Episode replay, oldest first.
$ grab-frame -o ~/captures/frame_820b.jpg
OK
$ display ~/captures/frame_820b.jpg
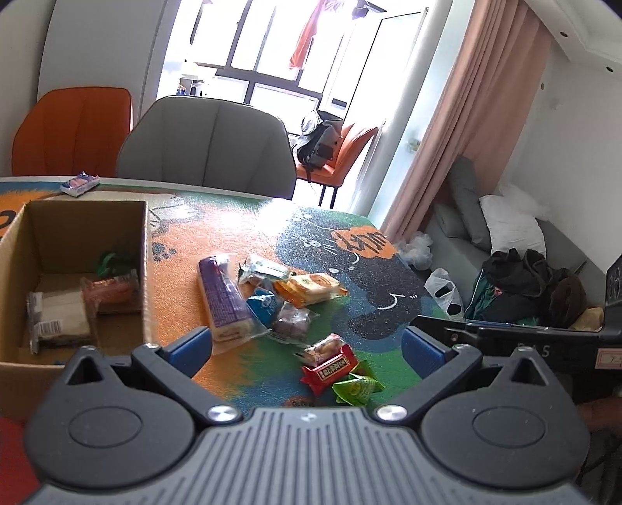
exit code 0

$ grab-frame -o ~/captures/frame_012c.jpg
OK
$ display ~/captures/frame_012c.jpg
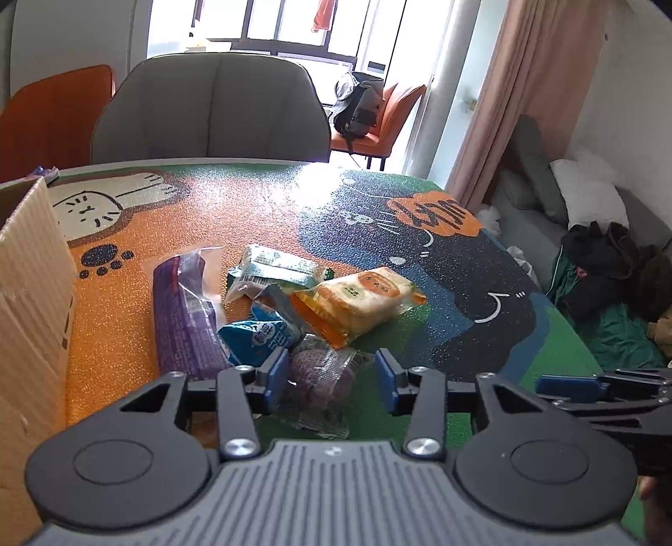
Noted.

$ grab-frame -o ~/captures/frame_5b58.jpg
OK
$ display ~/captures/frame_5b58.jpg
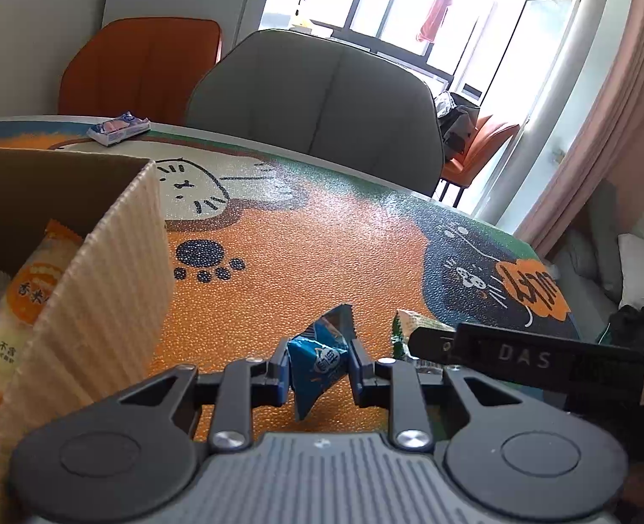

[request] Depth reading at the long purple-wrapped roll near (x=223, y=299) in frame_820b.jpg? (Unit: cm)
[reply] It's 29.7 cm away.
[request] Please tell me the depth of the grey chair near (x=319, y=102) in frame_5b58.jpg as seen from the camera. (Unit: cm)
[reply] I'd say 55.3 cm.
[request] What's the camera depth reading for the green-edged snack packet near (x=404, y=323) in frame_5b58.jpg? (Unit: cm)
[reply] It's 21.1 cm away.
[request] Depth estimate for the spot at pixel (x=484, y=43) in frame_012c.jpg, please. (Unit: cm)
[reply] About 122.5 cm from the camera.
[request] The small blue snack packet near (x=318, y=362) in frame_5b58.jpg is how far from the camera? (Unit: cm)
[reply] The small blue snack packet near (x=318, y=362) in frame_5b58.jpg sits about 12.8 cm away.
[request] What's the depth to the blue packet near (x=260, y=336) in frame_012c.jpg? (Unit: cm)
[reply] Roughly 16.1 cm.
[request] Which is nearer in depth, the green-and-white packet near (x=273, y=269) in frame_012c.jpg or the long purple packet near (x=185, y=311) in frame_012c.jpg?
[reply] Should be the long purple packet.
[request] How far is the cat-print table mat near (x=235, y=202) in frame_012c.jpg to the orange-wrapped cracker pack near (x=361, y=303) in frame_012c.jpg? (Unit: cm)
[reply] Roughly 20.8 cm.
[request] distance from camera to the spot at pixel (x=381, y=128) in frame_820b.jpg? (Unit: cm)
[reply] Maybe 185.1 cm.
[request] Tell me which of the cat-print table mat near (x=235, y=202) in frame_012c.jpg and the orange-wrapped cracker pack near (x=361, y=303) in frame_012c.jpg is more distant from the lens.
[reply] The cat-print table mat is further away.
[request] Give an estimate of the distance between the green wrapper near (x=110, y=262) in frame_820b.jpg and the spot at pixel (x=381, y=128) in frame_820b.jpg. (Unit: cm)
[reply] It's about 198.4 cm.
